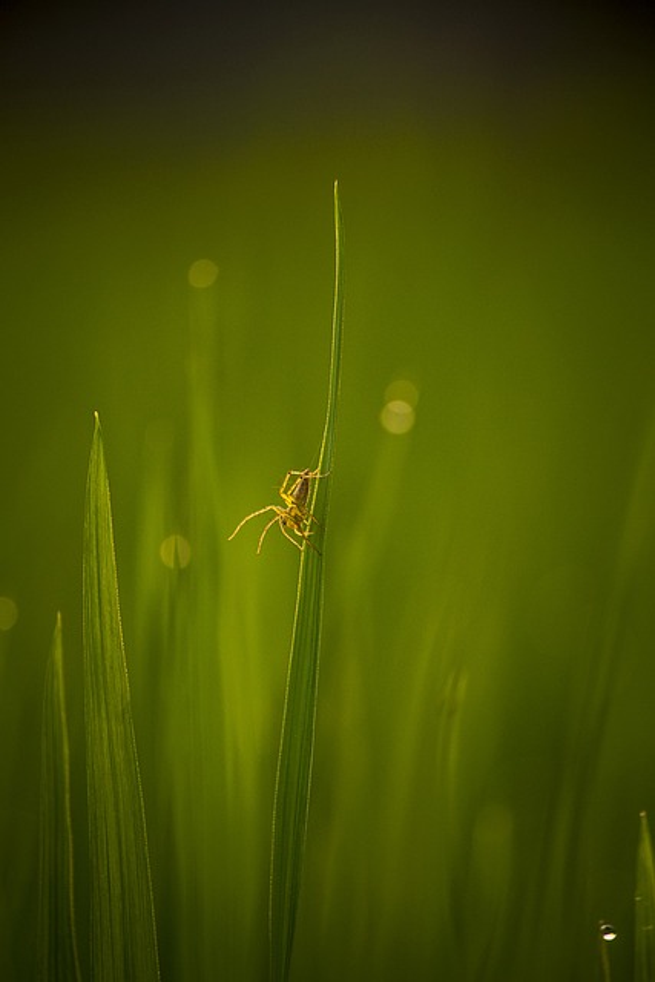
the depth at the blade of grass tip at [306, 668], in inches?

6.7 in

